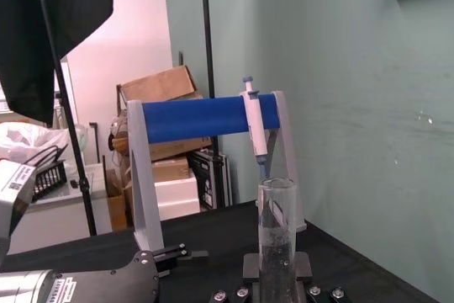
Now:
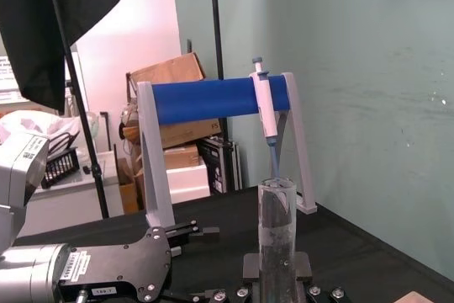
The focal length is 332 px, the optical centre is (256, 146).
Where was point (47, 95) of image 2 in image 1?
[35, 108]
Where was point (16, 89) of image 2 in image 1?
[3, 100]
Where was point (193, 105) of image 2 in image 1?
[184, 124]
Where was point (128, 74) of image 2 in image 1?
[118, 86]
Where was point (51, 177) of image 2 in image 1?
[37, 190]
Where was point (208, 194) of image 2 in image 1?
[197, 209]
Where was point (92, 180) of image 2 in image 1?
[79, 194]
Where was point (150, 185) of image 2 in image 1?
[139, 202]
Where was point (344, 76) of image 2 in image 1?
[333, 92]
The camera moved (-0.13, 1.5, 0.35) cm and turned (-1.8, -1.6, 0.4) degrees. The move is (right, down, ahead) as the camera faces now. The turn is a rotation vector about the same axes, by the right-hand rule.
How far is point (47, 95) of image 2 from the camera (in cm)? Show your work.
Match in image 1: (35, 108)
Lens distortion: small
With the camera's turn undone = (35, 108) rotated by (1.8, 1.6, -0.4) degrees = (47, 100)
Parallax in y = 100 − 95 = 5 px, too small to triangulate
Depth by eye ≈ 103.5 cm
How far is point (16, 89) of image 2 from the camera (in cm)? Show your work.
Match in image 1: (3, 100)
Lens distortion: small
With the camera's turn undone = (3, 100) rotated by (1.8, 1.6, -0.4) degrees = (16, 92)
Parallax in y = 92 − 89 = 3 px, too small to triangulate
Depth by eye ≈ 231.3 cm
